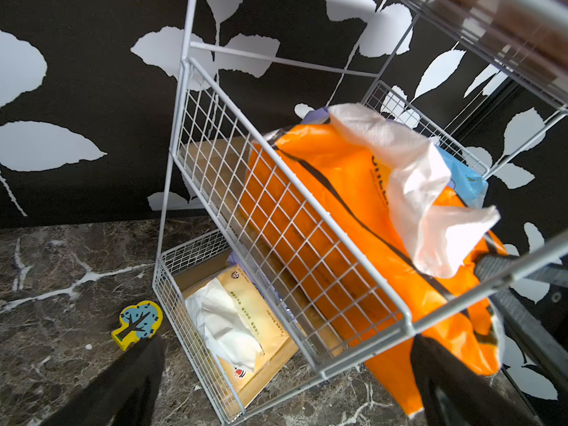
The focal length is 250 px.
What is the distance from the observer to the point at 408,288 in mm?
117

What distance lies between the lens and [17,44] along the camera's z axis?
23.6cm

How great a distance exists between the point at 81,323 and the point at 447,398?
0.385m

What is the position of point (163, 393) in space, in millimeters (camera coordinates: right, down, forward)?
(-144, 202, 303)

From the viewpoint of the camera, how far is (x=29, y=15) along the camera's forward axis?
0.740 feet

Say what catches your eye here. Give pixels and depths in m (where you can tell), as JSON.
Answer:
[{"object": "pale yellow pack", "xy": [262, 312], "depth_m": 0.341}, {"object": "orange pack", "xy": [312, 208]}, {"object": "tissue", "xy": [414, 194], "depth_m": 0.120}]

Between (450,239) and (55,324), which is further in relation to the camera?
(55,324)

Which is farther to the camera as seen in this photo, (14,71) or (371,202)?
(14,71)

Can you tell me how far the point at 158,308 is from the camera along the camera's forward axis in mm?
342

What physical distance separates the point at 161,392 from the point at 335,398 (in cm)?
24.6

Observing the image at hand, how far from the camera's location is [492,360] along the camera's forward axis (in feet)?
0.330

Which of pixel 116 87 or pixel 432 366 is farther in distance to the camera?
pixel 116 87

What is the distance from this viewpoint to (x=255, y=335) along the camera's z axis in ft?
1.041

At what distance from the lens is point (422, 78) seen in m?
0.473

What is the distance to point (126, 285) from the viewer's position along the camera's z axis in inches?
13.99

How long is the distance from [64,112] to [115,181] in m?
0.116

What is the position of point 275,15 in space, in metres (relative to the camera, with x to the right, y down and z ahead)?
(-0.010, -0.226, 0.298)

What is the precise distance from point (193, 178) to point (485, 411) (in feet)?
0.671
